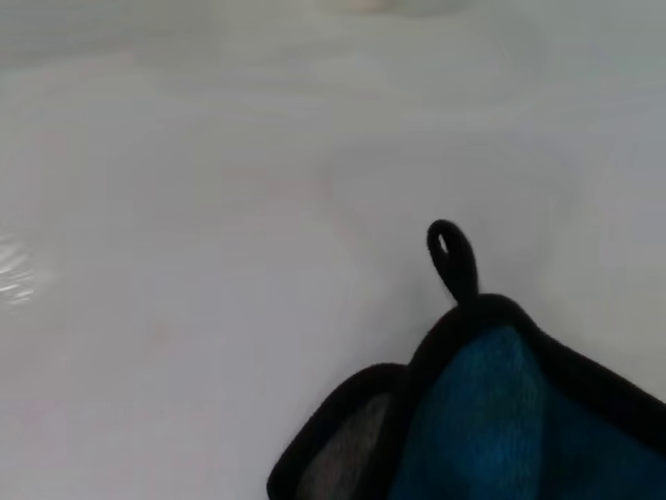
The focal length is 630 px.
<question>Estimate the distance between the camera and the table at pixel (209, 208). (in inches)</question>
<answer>Roughly 9.0 inches.</answer>
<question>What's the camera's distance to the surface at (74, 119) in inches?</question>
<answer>Roughly 9.7 inches.</answer>
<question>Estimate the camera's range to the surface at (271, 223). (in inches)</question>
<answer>Roughly 8.9 inches.</answer>
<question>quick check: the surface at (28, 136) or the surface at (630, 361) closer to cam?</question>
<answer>The surface at (630, 361).</answer>
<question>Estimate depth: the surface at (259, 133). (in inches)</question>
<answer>Roughly 9.7 inches.</answer>
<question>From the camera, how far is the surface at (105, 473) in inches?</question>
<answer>Roughly 7.2 inches.</answer>
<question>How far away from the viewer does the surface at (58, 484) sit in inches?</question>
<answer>Roughly 7.1 inches.</answer>
